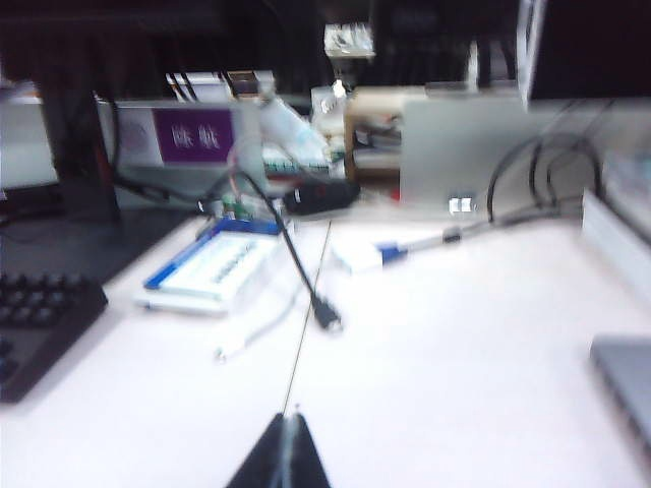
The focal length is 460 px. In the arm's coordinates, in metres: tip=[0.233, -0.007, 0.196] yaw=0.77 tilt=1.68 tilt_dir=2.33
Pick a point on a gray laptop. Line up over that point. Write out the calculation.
Gray laptop: pixel (629, 378)
Spot straight below the gripper: below the image
Error right in the image ≈ 0.207 m
Error up in the image ≈ 0.195 m
Image right, in the arm's axes = (cos(yaw), sin(yaw)) = (cos(0.77), sin(0.77)) = (0.718, 0.696)
Image up, in the arm's axes = (-sin(yaw), cos(yaw)) = (-0.696, 0.718)
Move = error right × image right + error up × image up = 0.207 × (0.718, 0.696) + 0.195 × (-0.696, 0.718) = (0.013, 0.284) m
Goal = tip + move = (0.233, -0.007) + (0.013, 0.284) = (0.246, 0.277) m
Distance to move = √(0.013² + 0.284²) = 0.284 m
Lined up before moving (within 0.02 m)? 0.284 ≥ 0.02, so no
